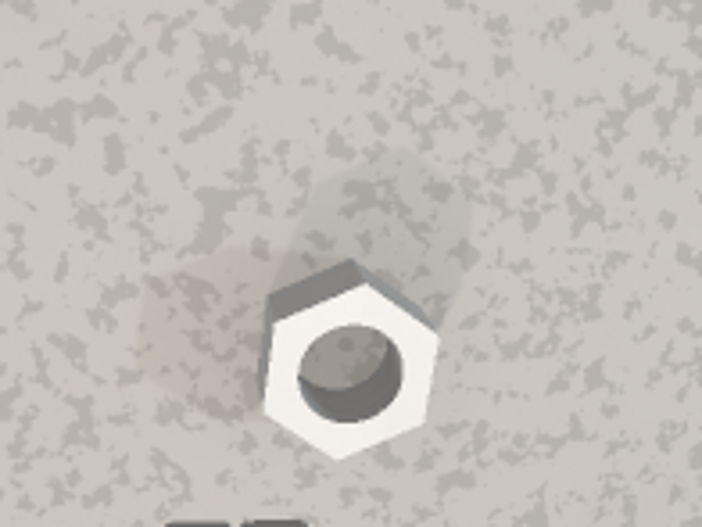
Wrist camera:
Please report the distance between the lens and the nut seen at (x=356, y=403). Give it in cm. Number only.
27.4

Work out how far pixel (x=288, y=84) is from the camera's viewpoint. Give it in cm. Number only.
25.9

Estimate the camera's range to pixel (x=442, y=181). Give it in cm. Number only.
27.2

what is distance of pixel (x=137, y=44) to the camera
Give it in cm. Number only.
25.1

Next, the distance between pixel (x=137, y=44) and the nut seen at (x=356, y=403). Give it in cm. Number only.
10.0

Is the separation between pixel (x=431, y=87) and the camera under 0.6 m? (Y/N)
Y.

